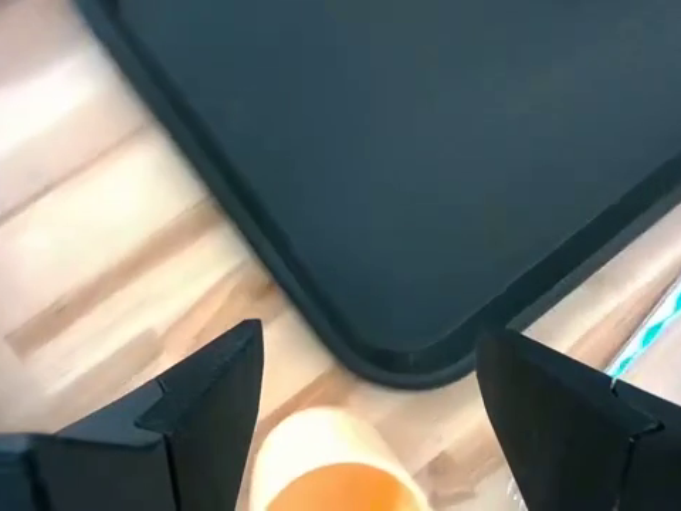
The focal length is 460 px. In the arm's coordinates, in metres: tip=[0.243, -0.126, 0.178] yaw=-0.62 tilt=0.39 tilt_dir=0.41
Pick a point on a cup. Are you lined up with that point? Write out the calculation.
Cup: pixel (317, 446)
Going straight down, the gripper lands at: (290, 288)
Offset right in the picture ≈ 0.009 m
Offset up in the picture ≈ -0.076 m
Picture right, in the arm's axes = (cos(yaw), sin(yaw)) = (cos(-0.62), sin(-0.62)) = (0.814, -0.581)
Picture up, in the arm's axes = (-sin(yaw), cos(yaw)) = (0.581, 0.814)
Move = offset right · picture right + offset up · picture up = 0.009 · (0.814, -0.581) + (-0.076) · (0.581, 0.814) = (-0.037, -0.067) m
Target = tip + move = (0.243, -0.126) + (-0.037, -0.067) = (0.206, -0.193) m
Length of the move = √((-0.037)² + (-0.067)²) = 0.077 m
Lined up (within 0.02 m)? 0.077 ≥ 0.02, so no
